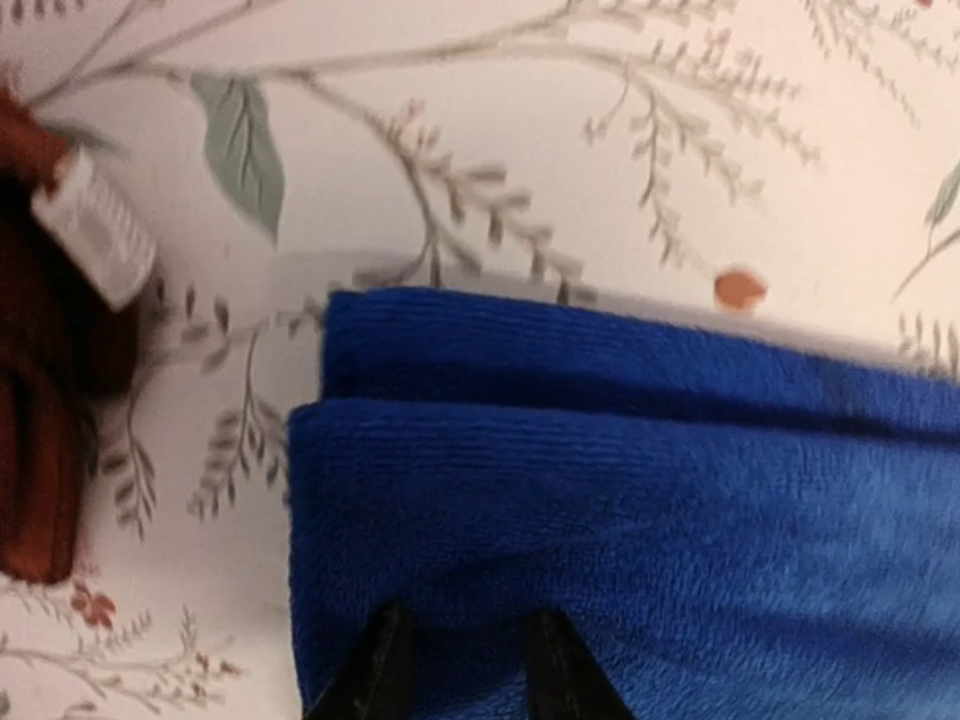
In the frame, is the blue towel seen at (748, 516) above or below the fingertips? above
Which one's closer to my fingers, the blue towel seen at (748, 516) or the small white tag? the blue towel
